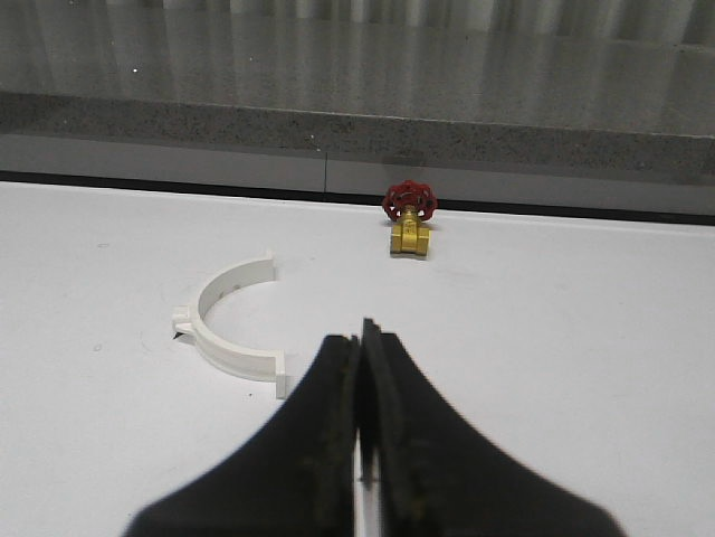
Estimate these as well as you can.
Between the valve at pixel 410,219 and pixel 549,19, the more distant from the lens is pixel 549,19.
Comparing pixel 698,482 with pixel 49,181, the object at greater depth is pixel 49,181.
Looking through the camera, pixel 659,145 is about 52.5 cm away.
In this image, the depth of pixel 534,171 is roughly 56.1 cm.
Between pixel 602,143 and pixel 698,359, the nearer to the camera turns out to be pixel 698,359.
Going straight from pixel 49,181 to pixel 698,482 covers 62.6 cm.
